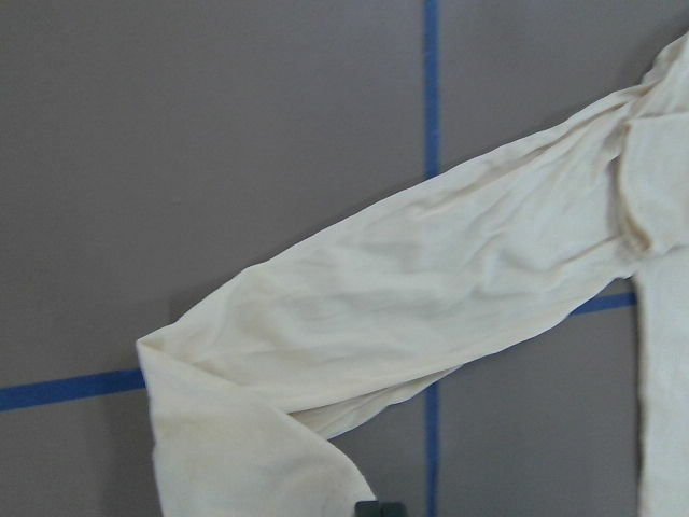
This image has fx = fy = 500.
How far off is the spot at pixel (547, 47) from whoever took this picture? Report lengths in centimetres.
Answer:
32.8 centimetres
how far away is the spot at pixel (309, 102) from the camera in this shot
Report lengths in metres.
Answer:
0.260 metres
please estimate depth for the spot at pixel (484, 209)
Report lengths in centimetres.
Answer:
30.8 centimetres
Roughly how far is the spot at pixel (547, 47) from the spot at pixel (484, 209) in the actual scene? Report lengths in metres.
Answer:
0.120 metres
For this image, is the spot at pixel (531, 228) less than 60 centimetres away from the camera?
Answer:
Yes
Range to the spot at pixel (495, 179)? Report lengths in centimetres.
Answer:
31.2 centimetres
